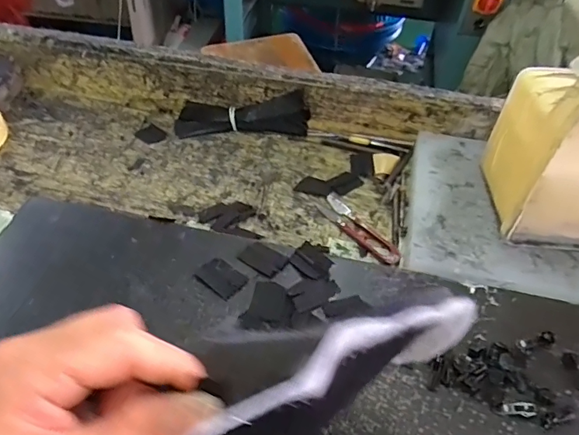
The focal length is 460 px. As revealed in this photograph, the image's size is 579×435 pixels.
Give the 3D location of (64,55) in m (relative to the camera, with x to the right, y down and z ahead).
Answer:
(-0.293, -0.210, 0.580)

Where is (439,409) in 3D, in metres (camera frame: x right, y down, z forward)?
(0.110, 0.141, 0.341)

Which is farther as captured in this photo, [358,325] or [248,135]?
[248,135]

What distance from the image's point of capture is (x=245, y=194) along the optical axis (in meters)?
0.513

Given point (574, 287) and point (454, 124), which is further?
point (454, 124)

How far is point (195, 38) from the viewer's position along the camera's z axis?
1809mm

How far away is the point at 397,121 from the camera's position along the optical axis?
0.561m

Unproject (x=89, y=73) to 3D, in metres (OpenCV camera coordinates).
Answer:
(-0.265, -0.191, 0.592)

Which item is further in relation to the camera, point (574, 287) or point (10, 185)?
point (10, 185)

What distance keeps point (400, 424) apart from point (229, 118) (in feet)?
1.319

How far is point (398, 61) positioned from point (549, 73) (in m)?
1.830

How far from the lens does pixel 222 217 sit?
480 mm

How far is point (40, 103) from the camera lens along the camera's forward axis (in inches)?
23.89

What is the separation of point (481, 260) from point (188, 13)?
2080mm

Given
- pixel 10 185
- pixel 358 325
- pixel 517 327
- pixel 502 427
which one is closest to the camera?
pixel 358 325

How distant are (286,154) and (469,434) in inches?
13.89

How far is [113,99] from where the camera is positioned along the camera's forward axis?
2.037ft

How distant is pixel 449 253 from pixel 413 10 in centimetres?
145.5

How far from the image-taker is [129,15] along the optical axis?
1682mm

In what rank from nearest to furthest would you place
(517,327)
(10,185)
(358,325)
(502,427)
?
(358,325)
(502,427)
(517,327)
(10,185)

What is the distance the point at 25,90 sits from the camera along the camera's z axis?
61.8cm

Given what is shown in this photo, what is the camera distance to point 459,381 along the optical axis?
353 millimetres

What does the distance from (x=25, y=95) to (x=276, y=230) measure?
42.0 centimetres
